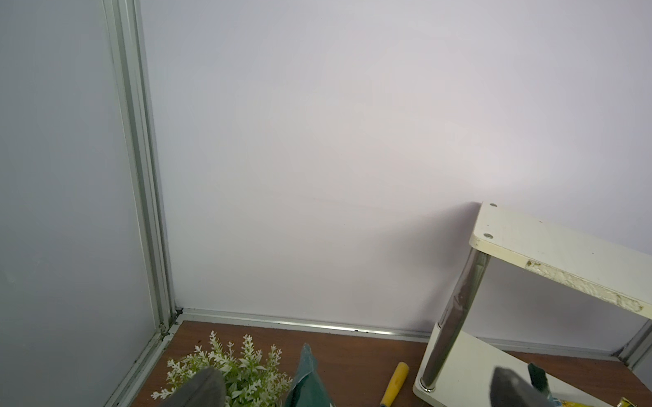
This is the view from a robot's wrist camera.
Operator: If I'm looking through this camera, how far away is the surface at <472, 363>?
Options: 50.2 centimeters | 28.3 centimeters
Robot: 50.2 centimeters
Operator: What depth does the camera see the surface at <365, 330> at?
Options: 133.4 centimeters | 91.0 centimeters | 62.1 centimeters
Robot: 62.1 centimeters
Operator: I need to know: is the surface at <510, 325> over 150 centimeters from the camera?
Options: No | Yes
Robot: No
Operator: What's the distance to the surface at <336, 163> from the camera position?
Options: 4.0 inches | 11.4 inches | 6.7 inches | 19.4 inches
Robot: 19.4 inches
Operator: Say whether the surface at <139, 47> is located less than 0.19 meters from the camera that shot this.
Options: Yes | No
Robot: No
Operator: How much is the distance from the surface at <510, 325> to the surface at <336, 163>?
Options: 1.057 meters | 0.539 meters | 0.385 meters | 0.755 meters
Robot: 0.539 meters
